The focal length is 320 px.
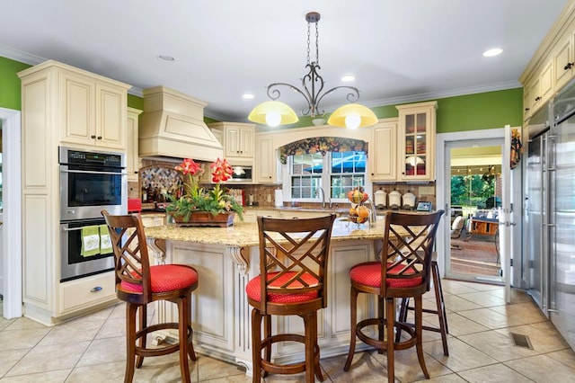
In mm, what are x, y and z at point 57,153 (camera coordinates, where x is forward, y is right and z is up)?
(2936, -2107, 350)

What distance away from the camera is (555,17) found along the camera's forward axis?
2584 millimetres

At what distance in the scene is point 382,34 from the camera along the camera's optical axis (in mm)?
2848

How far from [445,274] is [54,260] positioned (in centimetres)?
474

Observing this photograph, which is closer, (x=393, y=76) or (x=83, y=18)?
(x=83, y=18)

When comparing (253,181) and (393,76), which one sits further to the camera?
(253,181)

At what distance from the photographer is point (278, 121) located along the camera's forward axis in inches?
105

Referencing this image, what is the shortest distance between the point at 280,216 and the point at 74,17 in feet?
11.8

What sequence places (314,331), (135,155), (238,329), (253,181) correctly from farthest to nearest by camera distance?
(253,181)
(135,155)
(238,329)
(314,331)

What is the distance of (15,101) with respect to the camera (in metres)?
3.12

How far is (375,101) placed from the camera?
4879 millimetres

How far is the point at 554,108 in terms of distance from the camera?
2.77 metres

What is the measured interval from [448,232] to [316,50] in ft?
10.5

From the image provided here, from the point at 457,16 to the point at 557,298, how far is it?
2.49m

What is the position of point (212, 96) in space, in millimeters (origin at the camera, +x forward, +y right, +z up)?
(4730, -1110, 1402)

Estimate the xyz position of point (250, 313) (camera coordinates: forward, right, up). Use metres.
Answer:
(2.20, -0.26, -0.84)

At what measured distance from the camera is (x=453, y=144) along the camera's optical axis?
452 centimetres

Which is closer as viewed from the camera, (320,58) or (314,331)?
(314,331)

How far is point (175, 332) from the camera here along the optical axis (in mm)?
2602

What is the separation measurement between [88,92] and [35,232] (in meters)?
1.45

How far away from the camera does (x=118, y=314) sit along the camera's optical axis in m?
3.24

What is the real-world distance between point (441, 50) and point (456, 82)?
1.11m

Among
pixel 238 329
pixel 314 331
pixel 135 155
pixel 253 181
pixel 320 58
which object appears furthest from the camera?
pixel 253 181
